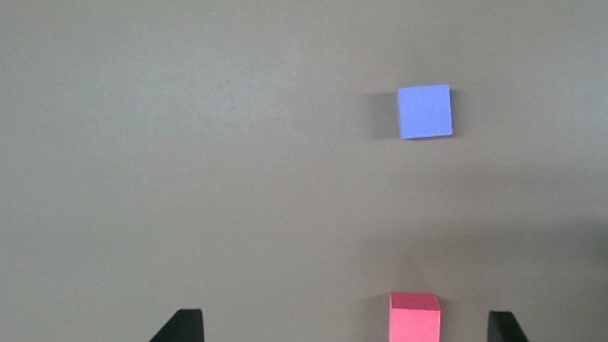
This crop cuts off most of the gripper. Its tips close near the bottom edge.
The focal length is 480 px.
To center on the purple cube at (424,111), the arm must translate right.
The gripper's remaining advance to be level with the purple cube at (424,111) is 42.2 cm.
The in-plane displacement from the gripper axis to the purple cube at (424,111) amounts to 6.8 cm right and 8.0 cm up.
